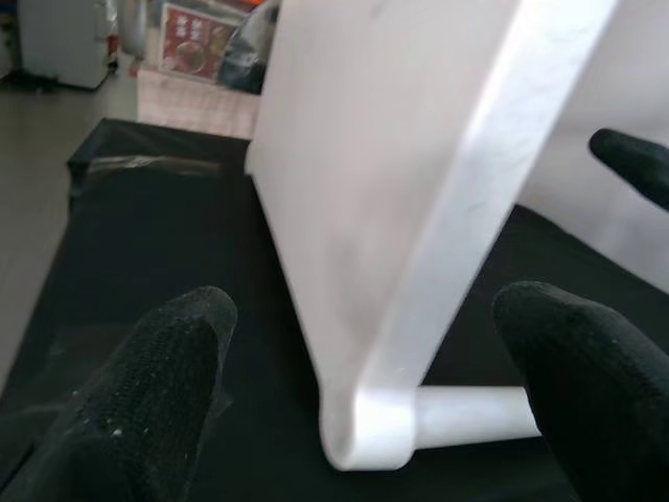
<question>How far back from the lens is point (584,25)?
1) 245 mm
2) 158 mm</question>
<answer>2</answer>
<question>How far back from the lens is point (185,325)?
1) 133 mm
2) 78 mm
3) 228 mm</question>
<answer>2</answer>
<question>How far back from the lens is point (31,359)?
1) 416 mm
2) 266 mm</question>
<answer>2</answer>
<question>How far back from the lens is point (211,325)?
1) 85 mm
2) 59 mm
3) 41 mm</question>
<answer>1</answer>
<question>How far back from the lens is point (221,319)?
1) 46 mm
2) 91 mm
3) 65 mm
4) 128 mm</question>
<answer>2</answer>
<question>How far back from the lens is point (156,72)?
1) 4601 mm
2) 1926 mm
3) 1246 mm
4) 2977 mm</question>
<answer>3</answer>
